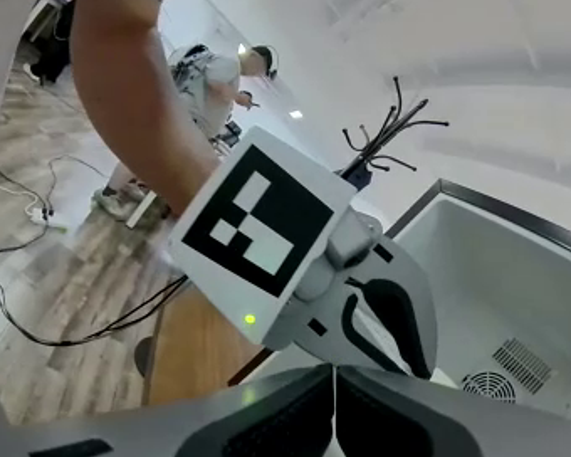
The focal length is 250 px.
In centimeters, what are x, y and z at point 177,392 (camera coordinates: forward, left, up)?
(35.4, 17.9, -25.4)

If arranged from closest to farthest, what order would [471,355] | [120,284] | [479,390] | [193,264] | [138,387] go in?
[193,264] < [479,390] < [471,355] < [138,387] < [120,284]

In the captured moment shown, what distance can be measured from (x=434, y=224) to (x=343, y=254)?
11.60 inches

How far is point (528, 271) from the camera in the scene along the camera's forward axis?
22.8cm

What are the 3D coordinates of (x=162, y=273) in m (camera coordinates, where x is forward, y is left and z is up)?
(1.952, 0.983, -0.343)

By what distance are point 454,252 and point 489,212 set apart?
120 mm

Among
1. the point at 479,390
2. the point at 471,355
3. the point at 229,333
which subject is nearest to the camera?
the point at 479,390

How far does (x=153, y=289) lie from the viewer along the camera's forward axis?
1.726m

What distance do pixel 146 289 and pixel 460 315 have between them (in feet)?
6.022

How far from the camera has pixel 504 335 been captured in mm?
314

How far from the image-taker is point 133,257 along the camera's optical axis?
180.9cm

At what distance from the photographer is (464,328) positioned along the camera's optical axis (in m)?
0.375

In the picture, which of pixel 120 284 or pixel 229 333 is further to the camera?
pixel 120 284

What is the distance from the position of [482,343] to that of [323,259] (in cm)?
41.1

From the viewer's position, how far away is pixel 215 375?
1.460ft

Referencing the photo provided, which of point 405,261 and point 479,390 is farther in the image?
point 479,390

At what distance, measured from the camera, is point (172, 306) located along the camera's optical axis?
0.517 metres

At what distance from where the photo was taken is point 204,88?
1.774 m

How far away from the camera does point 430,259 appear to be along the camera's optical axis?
0.373m

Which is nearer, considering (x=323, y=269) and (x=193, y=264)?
(x=193, y=264)

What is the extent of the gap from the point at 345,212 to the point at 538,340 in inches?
16.43

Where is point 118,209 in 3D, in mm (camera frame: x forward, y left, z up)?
(2012, 1411, 165)

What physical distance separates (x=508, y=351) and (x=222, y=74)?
2158 mm
